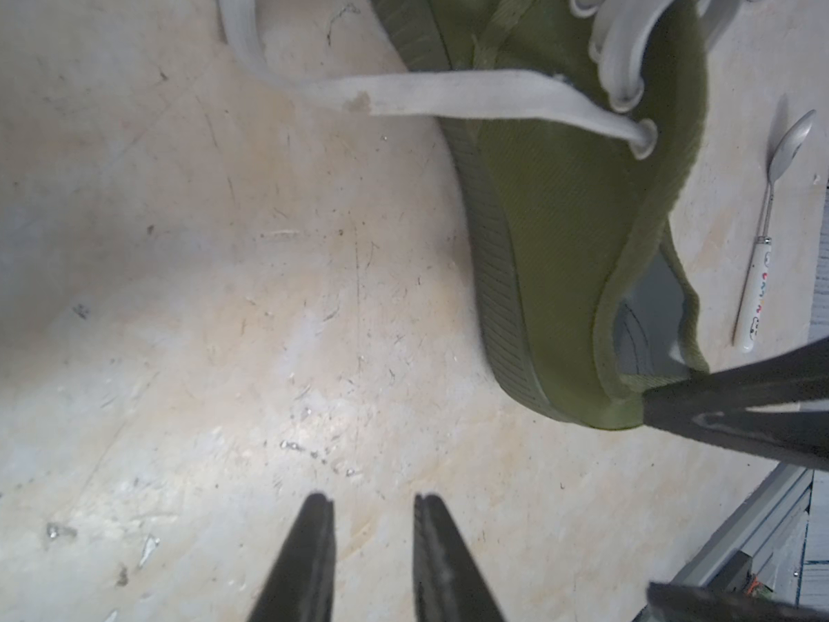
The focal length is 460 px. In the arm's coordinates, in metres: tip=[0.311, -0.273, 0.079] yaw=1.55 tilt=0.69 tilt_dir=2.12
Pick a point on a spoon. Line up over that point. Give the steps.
Spoon: pixel (763, 242)
Spot straight below the gripper: (245, 397)
Offset right in the image: about 0.424 m
Offset up in the image: about 0.021 m
Image right, in the arm's axes = (cos(yaw), sin(yaw)) = (cos(1.55), sin(1.55)) = (0.021, 1.000)
Image up, in the arm's axes = (-sin(yaw), cos(yaw)) = (-1.000, 0.021)
Move = offset right * image right + offset up * image up = 0.424 * (0.021, 1.000) + 0.021 * (-1.000, 0.021) = (-0.012, 0.424) m
Target = tip + move = (0.311, -0.273) + (-0.012, 0.424) = (0.299, 0.151) m
Length of the move = sqrt((-0.012)^2 + 0.424^2) = 0.424 m
Lined up to begin with (within 0.02 m)? 0.424 >= 0.02, so no
